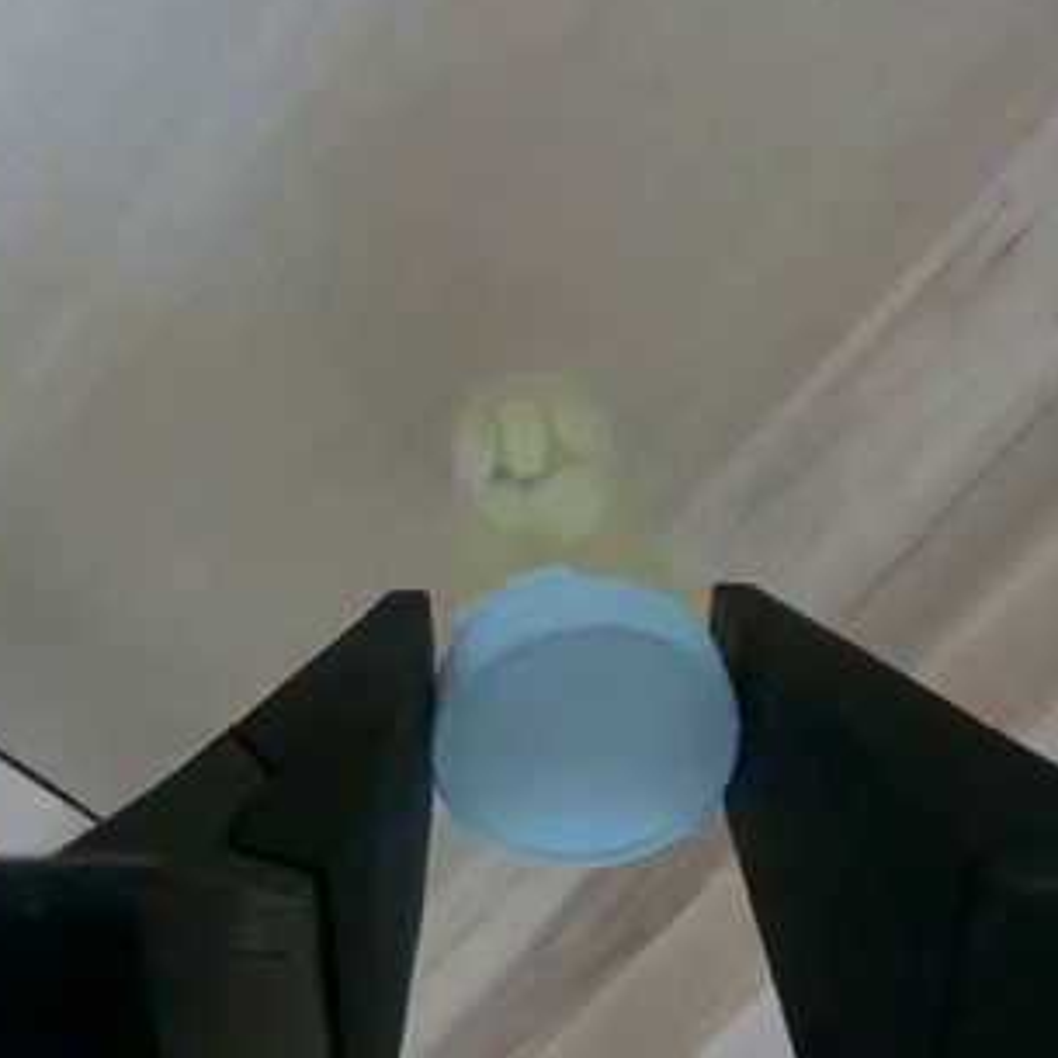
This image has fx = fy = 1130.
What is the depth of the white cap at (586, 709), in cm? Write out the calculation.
Real size ~ 2.4 cm
Opposite edges: (586, 577), (586, 862)
Apparent size = 862 - 577 = 285 px
Distance from the camera = focal length * real size / apparent size = 1130 * 2.4 / 285 = 9.5 cm
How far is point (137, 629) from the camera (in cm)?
16.1
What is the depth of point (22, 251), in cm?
14.6
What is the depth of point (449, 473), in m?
0.160
